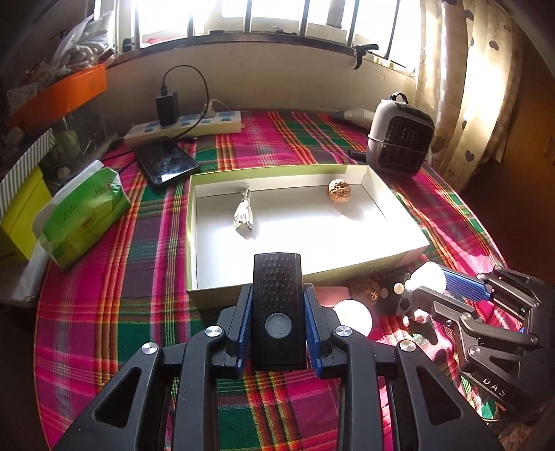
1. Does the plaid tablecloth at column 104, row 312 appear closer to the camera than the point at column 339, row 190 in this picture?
Yes.
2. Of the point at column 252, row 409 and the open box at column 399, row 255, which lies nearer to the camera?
point at column 252, row 409
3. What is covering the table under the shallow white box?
It is a brightly coloured plaid tablecloth.
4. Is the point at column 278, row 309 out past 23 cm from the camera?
No.
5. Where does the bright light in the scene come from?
The windows at the back
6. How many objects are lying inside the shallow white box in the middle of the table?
There are two objects inside the box.
